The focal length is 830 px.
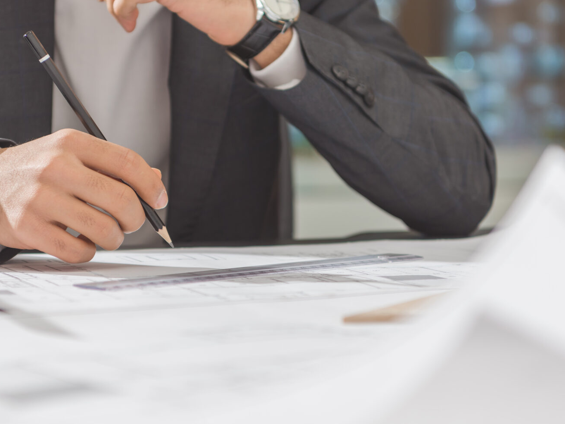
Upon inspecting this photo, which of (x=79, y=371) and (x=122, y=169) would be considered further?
(x=122, y=169)

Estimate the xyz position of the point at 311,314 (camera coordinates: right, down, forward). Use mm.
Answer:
(13, 48, 390)

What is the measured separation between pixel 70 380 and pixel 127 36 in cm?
84

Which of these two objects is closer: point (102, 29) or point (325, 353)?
point (325, 353)

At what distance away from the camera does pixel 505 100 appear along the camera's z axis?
3322 mm

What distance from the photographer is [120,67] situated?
41.2 inches

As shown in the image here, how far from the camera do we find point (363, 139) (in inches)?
32.1

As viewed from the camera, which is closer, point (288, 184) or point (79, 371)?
point (79, 371)

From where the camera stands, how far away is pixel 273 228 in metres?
1.10

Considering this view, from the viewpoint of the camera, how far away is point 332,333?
35 centimetres

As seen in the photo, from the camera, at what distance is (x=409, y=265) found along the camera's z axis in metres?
0.59

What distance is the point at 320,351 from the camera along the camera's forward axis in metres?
0.31

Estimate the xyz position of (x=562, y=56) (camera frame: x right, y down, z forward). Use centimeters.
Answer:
(108, -61, 335)

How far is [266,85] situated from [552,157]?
2.00 feet

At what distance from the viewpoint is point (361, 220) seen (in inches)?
106

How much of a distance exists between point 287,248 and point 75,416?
50 cm

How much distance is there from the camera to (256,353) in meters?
0.30

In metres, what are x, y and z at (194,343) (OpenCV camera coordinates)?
(-0.03, 0.05, 0.32)

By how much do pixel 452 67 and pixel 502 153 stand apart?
385 mm

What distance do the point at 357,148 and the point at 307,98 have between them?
74 mm

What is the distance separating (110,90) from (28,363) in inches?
31.7

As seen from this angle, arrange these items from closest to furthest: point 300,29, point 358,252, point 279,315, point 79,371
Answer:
point 79,371 < point 279,315 < point 358,252 < point 300,29

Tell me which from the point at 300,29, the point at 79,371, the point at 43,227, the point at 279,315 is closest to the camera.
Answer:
the point at 79,371
